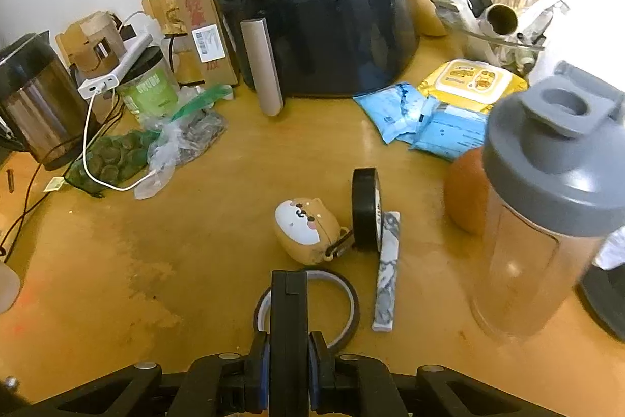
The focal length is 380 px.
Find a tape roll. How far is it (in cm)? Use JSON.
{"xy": [367, 212], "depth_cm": 29.1}
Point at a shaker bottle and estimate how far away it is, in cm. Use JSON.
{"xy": [565, 170], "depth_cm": 12.5}
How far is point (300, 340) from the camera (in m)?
0.125
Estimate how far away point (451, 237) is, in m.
0.327
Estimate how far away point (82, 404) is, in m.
0.069
